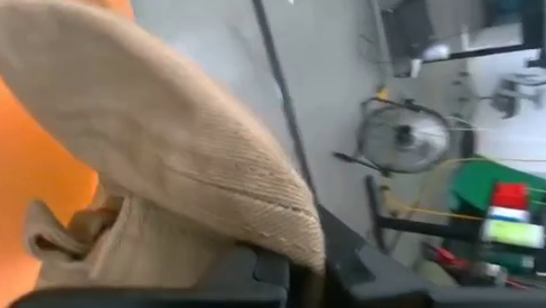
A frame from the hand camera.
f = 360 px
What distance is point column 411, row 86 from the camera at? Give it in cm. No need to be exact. 334cm
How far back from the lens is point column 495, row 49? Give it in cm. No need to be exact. 288cm
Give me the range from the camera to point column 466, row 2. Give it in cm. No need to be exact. 312cm
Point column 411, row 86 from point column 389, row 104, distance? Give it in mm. 866mm
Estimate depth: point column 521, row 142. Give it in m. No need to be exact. 4.43m
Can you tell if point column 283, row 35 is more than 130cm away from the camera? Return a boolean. true
